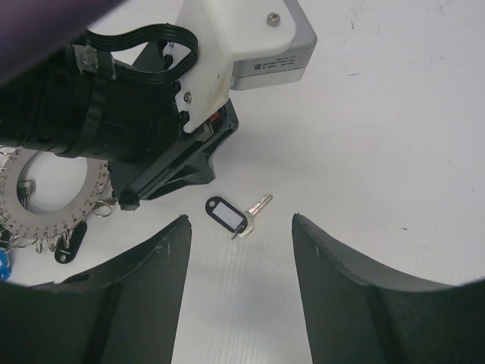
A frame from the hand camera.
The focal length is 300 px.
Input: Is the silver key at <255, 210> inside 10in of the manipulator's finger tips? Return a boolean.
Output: true
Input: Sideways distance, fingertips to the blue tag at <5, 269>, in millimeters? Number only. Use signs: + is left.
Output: +252
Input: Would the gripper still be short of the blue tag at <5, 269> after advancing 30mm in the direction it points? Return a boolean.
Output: true
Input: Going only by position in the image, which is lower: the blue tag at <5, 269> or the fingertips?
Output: the blue tag at <5, 269>
